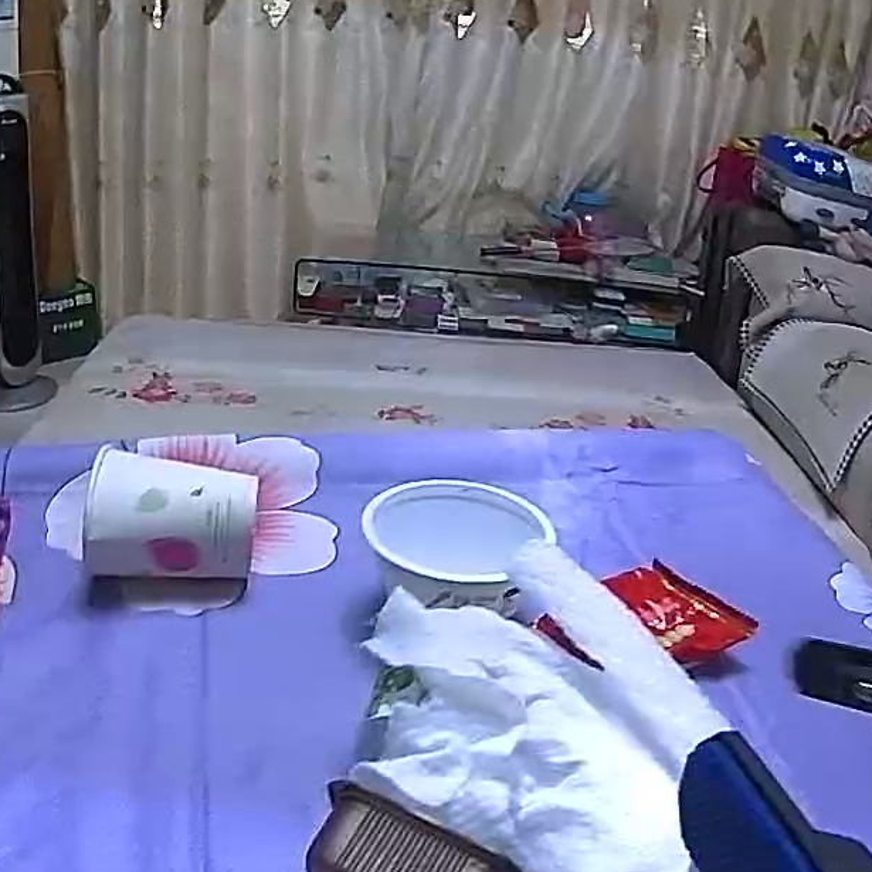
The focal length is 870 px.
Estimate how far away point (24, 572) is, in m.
0.482
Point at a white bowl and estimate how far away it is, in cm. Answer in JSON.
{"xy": [445, 538], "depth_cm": 46.5}
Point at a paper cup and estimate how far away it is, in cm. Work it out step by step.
Location: (162, 518)
Edges: (86, 509), (255, 529)
Size in the image = √((255 − 86)² + (529 − 509)²) = 170 px
Actual size ≈ 8.9 cm
Distance = focal length × actual size ÷ size in the image = 870 × 8.9 ÷ 170 = 45.5 cm
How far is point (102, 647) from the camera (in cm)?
43.1
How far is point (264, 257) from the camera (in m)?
2.931
